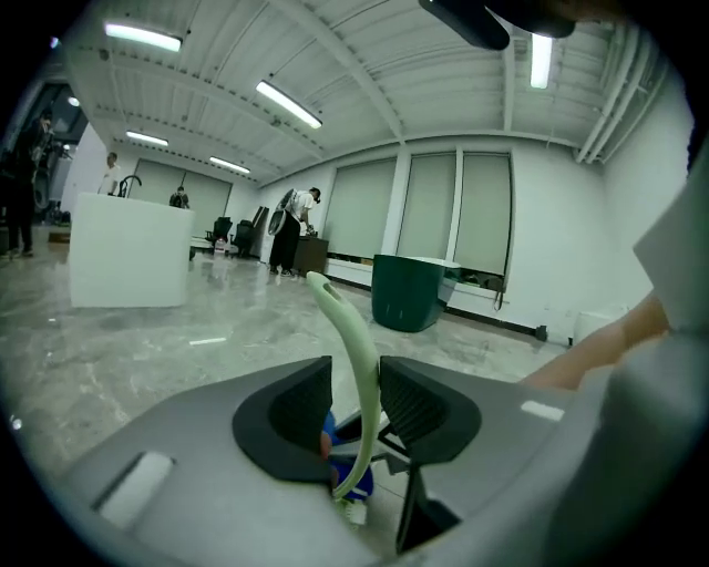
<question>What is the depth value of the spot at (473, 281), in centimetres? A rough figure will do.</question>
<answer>Approximately 205 centimetres.</answer>
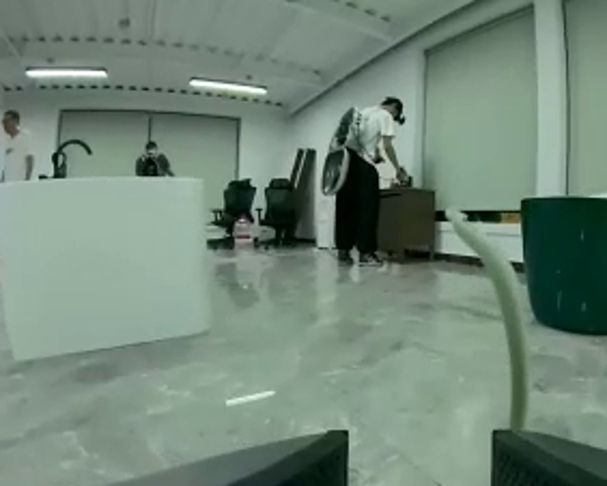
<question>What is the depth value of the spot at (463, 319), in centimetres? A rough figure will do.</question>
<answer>Approximately 119 centimetres.</answer>
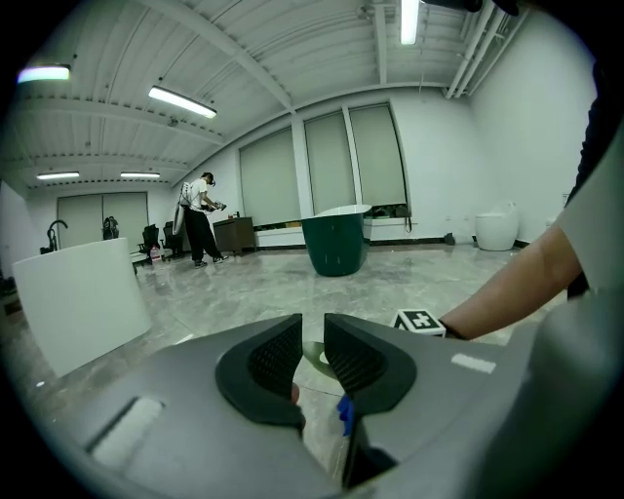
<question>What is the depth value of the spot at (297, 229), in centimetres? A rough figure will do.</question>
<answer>Approximately 272 centimetres.</answer>
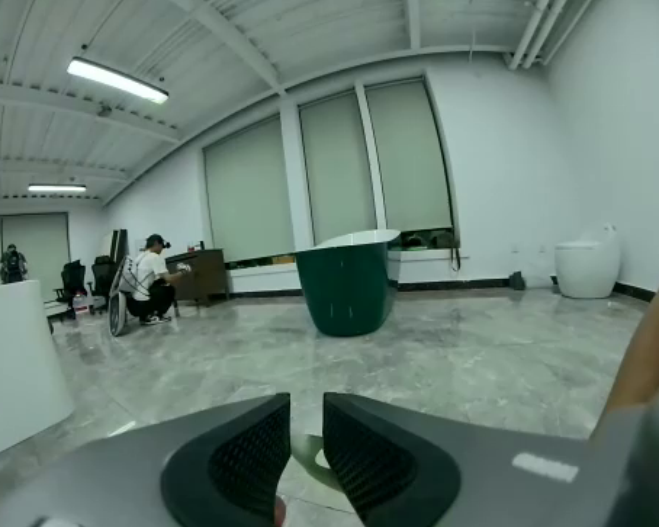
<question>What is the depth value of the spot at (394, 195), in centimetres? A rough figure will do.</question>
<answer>Approximately 246 centimetres.</answer>
